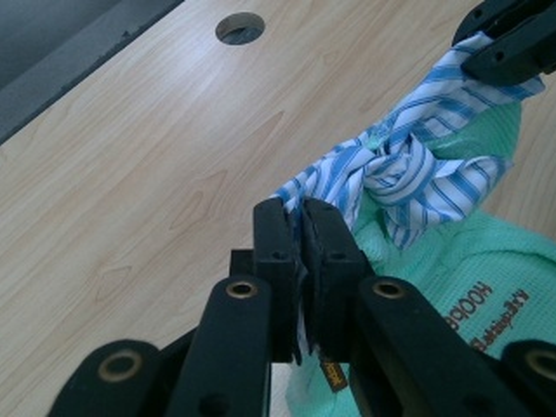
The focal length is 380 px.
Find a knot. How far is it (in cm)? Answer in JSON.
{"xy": [393, 171], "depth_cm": 11.4}
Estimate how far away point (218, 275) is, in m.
0.25
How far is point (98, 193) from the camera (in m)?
0.30
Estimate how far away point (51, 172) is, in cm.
31.2
